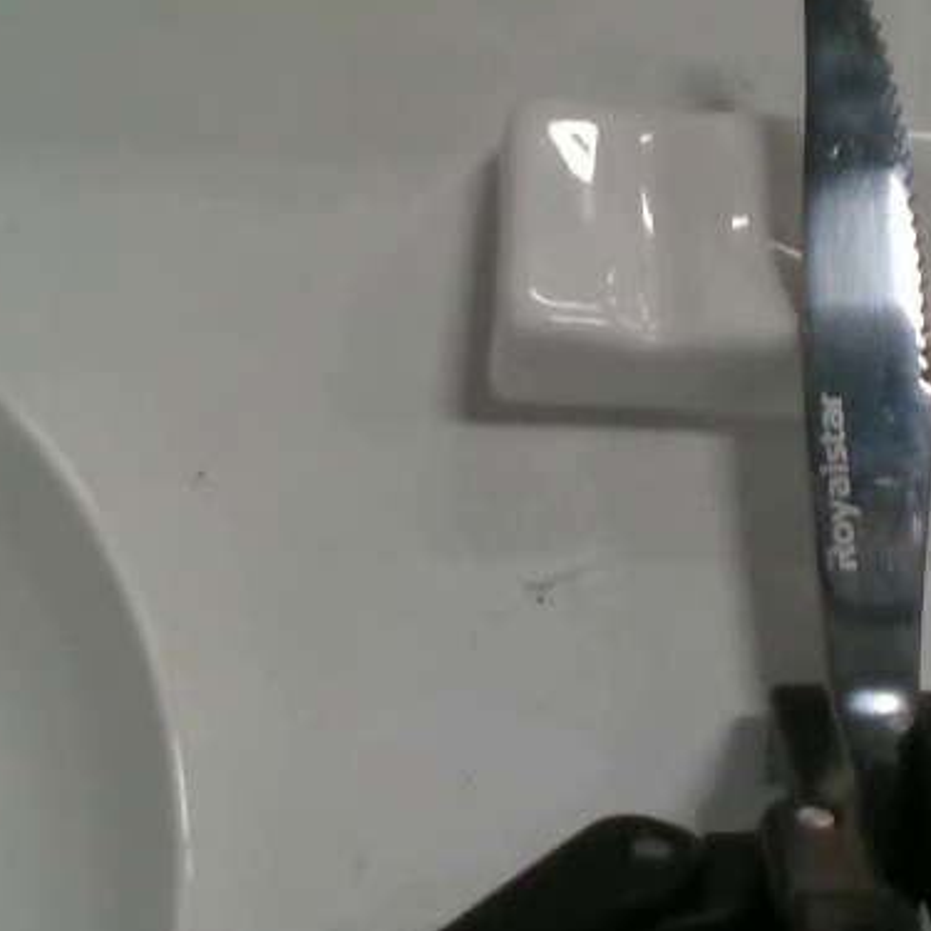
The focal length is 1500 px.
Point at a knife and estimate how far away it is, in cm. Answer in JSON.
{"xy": [862, 331], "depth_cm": 18.1}
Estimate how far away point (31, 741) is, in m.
0.189
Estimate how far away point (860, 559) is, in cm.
17.8
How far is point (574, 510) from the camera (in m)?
0.219
